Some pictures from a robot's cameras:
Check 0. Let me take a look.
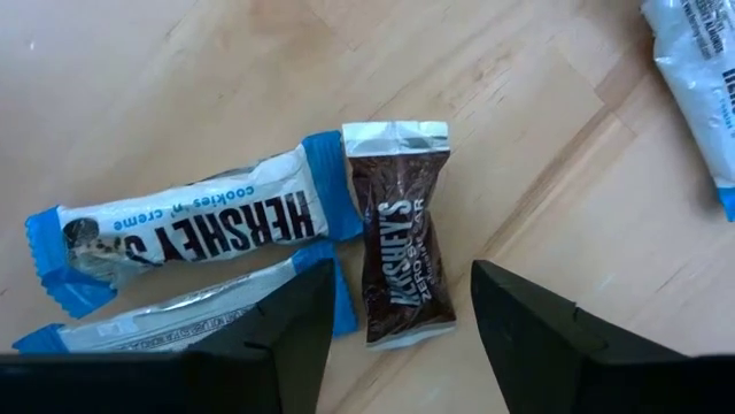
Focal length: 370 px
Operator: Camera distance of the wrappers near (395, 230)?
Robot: ~10.5 centimetres
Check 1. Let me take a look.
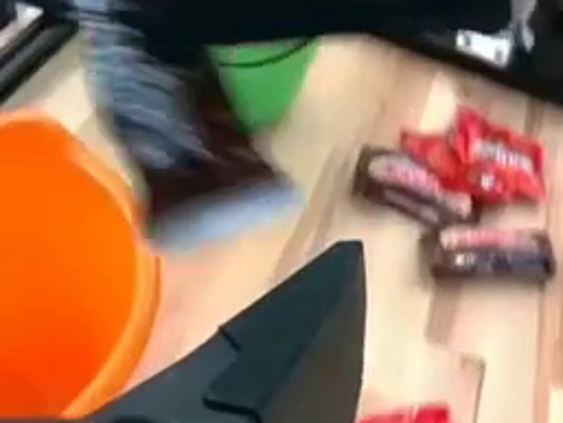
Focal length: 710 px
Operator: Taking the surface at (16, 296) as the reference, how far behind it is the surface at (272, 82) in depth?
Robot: ~10.1 centimetres
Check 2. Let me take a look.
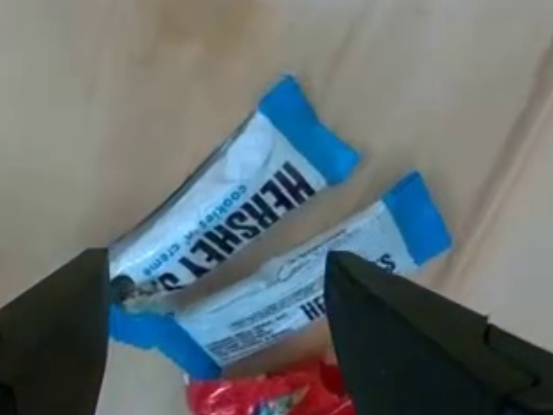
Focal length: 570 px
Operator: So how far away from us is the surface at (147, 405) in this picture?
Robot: ~20.5 centimetres
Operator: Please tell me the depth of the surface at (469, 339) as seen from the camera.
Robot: ~7.7 centimetres
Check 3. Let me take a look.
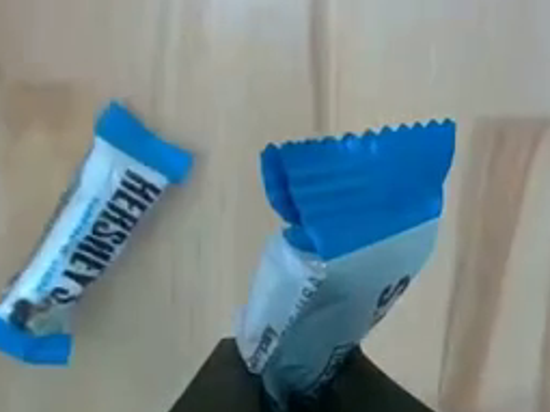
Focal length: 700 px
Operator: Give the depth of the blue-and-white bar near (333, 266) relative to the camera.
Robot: ~8.2 centimetres
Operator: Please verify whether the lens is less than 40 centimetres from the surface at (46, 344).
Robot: Yep
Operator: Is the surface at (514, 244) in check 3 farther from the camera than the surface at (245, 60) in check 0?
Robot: Yep
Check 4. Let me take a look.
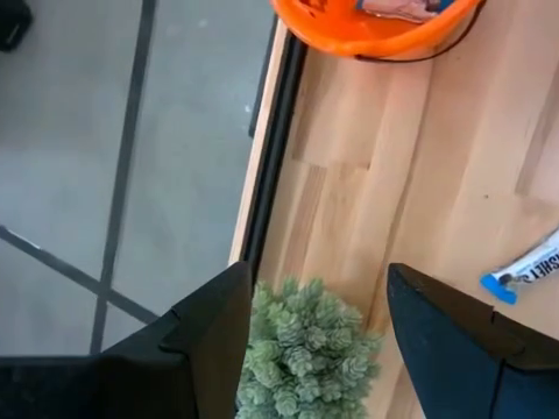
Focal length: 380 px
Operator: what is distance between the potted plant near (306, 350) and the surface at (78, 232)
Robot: ~182.1 centimetres
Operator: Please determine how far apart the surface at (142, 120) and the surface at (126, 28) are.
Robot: ~39.0 centimetres
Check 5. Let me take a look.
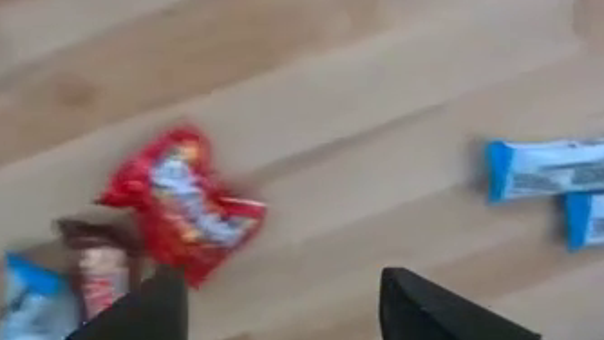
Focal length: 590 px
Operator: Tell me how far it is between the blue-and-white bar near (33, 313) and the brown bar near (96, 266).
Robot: ~4.0 centimetres
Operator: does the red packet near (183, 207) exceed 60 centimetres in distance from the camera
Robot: Nope
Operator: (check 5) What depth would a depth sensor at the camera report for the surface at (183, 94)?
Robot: ~27.5 centimetres
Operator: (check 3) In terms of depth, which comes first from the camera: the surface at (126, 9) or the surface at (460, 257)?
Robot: The surface at (126, 9)
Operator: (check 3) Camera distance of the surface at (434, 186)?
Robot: ~9.0 centimetres
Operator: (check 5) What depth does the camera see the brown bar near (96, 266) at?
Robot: ~27.8 centimetres
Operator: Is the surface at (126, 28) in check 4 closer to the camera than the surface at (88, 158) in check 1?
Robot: Nope
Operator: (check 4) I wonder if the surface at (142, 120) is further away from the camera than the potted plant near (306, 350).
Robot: Yep
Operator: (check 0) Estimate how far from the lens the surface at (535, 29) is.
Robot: ~12.0 centimetres
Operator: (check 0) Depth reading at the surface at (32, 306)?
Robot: ~11.8 centimetres
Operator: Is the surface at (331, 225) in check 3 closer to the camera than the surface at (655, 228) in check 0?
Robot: Yep
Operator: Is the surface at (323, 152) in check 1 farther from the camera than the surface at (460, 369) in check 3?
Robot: Yep
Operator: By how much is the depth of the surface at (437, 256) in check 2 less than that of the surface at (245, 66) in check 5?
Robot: 8.4 centimetres
